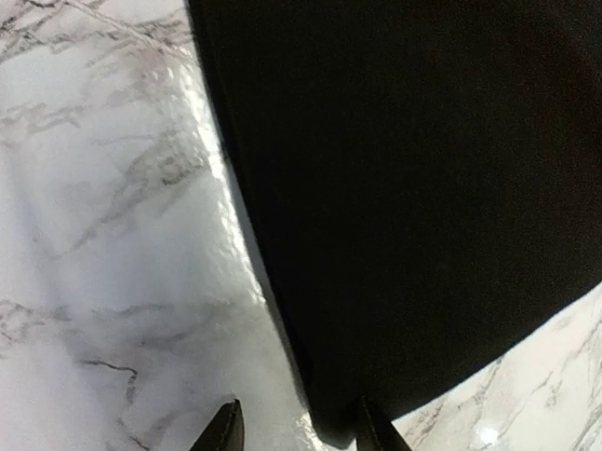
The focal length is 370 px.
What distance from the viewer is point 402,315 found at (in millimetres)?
103

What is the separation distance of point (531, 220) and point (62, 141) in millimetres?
152

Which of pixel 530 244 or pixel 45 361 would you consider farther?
pixel 530 244

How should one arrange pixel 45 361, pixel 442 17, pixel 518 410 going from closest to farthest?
pixel 45 361
pixel 442 17
pixel 518 410

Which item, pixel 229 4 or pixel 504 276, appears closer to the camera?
pixel 229 4

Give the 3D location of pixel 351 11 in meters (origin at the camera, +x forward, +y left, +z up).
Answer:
(0.093, -0.015, 0.062)

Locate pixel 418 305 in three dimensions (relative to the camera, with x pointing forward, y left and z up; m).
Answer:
(0.105, -0.036, -0.024)

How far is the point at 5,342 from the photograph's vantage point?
7.4cm

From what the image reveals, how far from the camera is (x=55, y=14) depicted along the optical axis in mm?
73

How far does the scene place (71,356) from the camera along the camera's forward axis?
0.080 metres

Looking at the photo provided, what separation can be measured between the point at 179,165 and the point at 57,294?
47mm

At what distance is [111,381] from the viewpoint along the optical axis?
0.084 meters

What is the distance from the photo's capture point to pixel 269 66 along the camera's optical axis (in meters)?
0.089

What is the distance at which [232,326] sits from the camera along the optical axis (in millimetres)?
93

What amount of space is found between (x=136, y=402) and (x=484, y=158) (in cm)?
13.0

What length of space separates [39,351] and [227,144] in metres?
0.077

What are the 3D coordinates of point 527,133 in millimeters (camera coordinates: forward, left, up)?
(115, -84, 34)

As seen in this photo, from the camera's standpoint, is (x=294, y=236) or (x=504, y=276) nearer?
(x=294, y=236)

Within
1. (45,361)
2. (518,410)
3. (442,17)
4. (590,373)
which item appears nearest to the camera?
(45,361)

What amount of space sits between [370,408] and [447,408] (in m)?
0.057

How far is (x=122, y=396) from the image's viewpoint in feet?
0.278

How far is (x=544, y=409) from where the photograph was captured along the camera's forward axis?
0.466 feet

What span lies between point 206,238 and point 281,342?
0.035m
